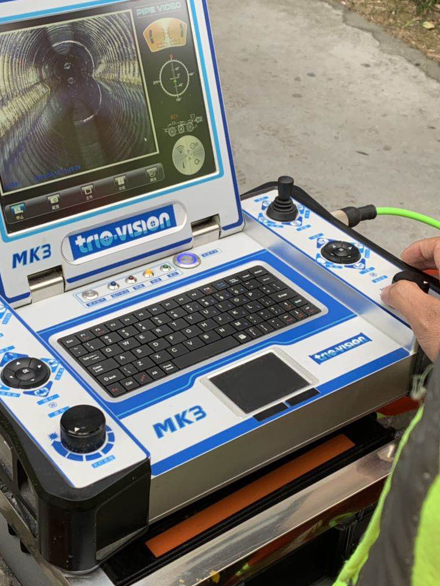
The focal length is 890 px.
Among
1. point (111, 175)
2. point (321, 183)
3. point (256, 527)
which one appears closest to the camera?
point (256, 527)

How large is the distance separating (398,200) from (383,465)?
2.21m

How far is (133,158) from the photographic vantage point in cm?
104

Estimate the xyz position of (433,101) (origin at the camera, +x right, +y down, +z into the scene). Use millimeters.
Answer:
(875, -783, 3644)

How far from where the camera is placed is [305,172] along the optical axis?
3.16m

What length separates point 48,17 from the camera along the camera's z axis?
3.10 feet

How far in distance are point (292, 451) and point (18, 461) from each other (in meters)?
0.28

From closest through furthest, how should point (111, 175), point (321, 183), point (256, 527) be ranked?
point (256, 527) → point (111, 175) → point (321, 183)

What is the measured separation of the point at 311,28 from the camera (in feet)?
13.3

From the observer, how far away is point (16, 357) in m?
0.86

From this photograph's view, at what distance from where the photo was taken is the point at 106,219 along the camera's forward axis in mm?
1026

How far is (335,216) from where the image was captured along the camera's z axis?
1230mm

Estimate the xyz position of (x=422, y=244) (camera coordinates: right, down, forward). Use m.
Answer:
(0.25, -0.06, 1.11)

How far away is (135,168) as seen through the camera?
1.04m

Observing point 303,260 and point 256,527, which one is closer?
point 256,527

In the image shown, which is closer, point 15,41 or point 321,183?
point 15,41

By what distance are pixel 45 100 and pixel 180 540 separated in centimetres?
48

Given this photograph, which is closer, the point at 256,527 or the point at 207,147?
the point at 256,527

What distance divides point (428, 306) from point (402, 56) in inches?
126

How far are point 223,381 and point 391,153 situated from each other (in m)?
2.55

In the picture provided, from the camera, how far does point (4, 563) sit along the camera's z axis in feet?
3.36

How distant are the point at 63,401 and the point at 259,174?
237cm

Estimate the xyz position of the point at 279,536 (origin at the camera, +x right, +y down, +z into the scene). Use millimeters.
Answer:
(57, 236, 859)
